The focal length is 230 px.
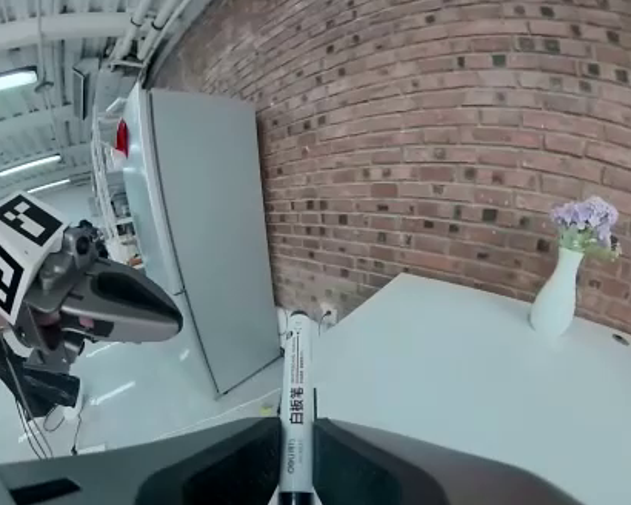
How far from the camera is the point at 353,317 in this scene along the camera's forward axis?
0.560 m

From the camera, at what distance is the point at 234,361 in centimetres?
120.0

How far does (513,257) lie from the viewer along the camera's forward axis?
2.105 ft

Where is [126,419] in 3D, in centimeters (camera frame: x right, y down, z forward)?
(-111.0, 92.2, 90.0)

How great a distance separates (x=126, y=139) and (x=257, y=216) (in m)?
0.747

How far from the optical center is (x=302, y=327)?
0.131 metres

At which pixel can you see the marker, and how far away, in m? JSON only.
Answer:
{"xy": [297, 368], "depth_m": 0.111}

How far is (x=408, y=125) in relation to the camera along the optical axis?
0.785m

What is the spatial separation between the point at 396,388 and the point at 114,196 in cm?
308.2

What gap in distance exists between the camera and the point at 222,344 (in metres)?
1.126

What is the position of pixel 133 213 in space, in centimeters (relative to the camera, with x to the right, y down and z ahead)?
(-94.9, -24.7, 106.3)

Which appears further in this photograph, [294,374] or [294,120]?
[294,120]

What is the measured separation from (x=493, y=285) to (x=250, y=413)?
4.157ft

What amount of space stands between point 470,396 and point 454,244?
1.885ft

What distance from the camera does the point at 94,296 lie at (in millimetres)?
151

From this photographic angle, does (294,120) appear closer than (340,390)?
No

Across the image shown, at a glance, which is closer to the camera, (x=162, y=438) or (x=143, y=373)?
(x=162, y=438)

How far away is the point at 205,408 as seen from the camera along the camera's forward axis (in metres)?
1.052
